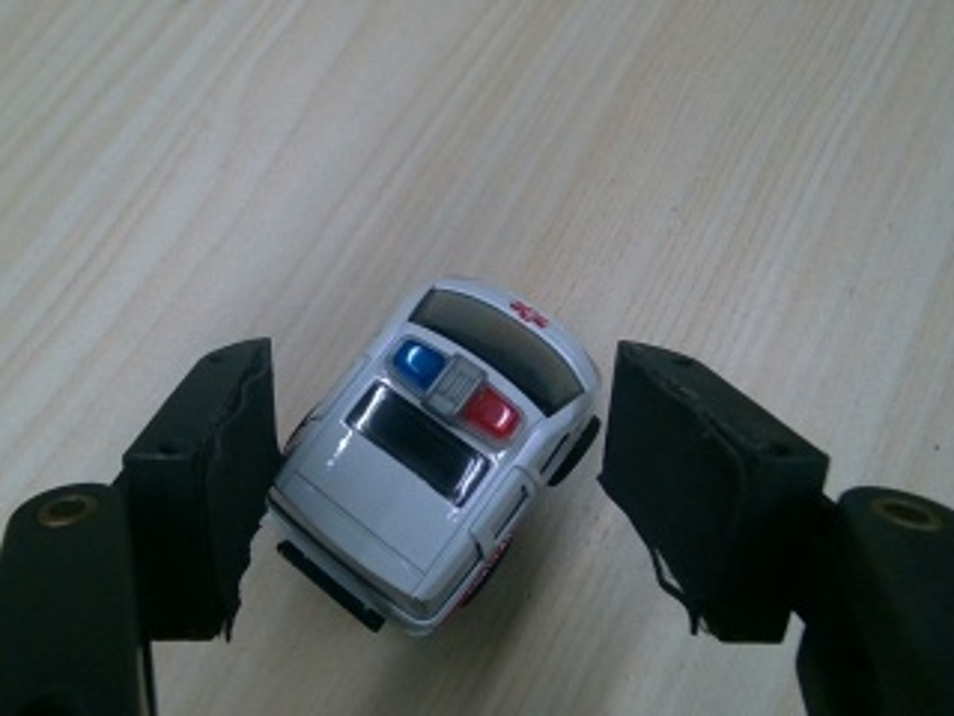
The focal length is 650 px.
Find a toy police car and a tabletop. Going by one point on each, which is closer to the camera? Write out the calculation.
Toy police car: pixel (436, 454), depth ≈ 9.6 cm
Tabletop: pixel (61, 180), depth ≈ 15.3 cm
Comparison: 9.6 < 15.3
Answer: toy police car
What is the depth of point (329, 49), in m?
0.164
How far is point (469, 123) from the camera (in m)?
0.156
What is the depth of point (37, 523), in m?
0.063
